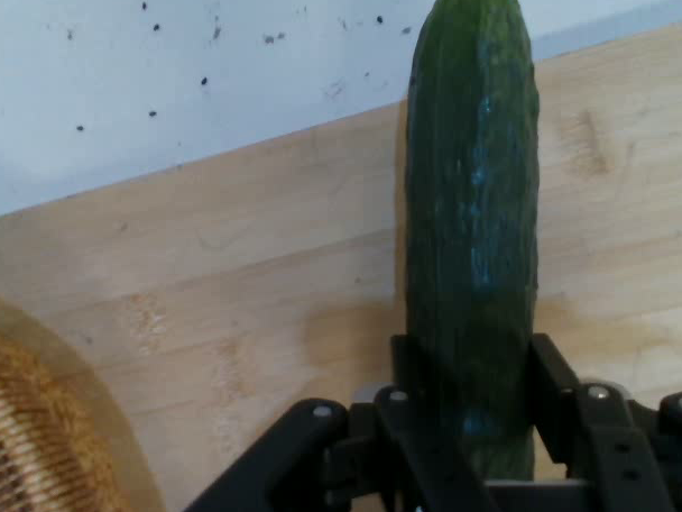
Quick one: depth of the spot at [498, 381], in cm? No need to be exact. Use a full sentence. In this image, the depth of the spot at [498, 381] is roughly 16 cm.
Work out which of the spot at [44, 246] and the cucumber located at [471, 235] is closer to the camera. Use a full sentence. Between the spot at [44, 246] and the cucumber located at [471, 235], the one that comes first in depth is the cucumber located at [471, 235].
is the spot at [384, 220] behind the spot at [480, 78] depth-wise yes
